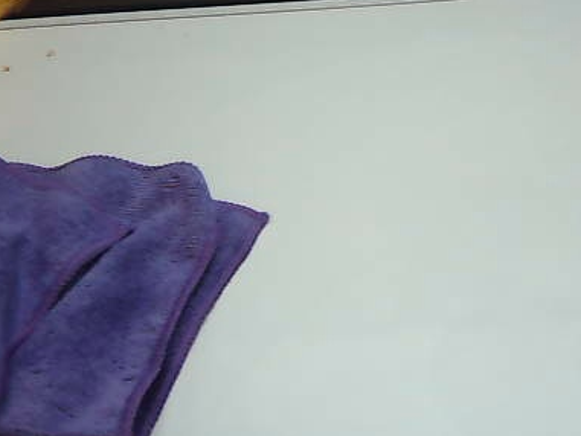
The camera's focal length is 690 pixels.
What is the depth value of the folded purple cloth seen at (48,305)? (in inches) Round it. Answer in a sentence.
I'd say 11 in.
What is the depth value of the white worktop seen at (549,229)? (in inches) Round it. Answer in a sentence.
I'd say 12 in.
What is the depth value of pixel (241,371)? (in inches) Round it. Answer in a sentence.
I'd say 10 in.
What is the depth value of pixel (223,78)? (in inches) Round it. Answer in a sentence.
I'd say 18 in.
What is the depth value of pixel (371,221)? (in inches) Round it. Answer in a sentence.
I'd say 13 in.
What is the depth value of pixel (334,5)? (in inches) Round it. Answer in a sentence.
I'd say 21 in.
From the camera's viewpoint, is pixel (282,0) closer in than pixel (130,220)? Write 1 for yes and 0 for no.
0
